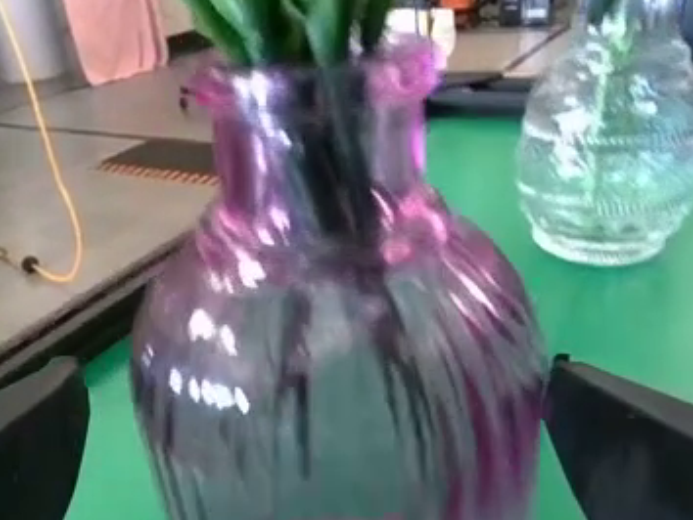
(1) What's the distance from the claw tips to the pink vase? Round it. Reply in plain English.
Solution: The distance separating the pink vase from the fingertips is 3 cm.
